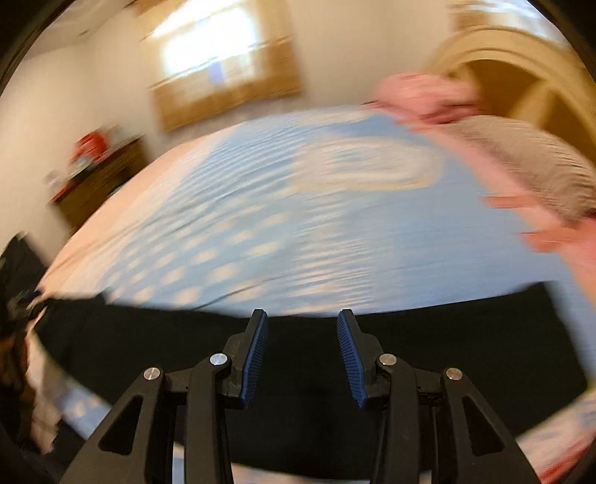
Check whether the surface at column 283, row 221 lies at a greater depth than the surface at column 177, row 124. no
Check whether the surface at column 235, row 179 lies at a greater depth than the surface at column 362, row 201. yes
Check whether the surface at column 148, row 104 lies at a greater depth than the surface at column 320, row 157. yes
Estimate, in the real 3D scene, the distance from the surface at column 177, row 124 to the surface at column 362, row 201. That's roughly 95.7 in.
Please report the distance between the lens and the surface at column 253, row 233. It's about 13.4 in away.
